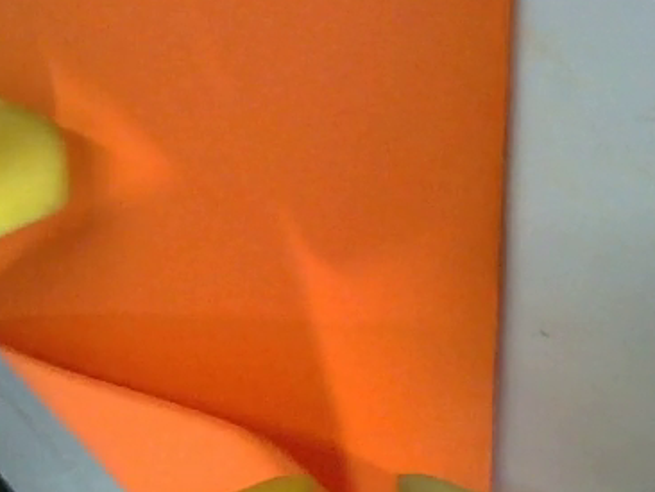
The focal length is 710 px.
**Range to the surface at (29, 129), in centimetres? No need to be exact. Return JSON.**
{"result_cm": 11}

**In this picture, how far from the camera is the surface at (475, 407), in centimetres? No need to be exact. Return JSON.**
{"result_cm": 11}

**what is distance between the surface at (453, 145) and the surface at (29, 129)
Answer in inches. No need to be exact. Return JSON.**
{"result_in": 3}

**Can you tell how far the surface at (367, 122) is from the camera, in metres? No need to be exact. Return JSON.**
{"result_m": 0.11}

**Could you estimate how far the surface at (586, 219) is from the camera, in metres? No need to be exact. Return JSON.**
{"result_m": 0.09}

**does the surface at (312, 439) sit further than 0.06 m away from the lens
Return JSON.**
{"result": true}

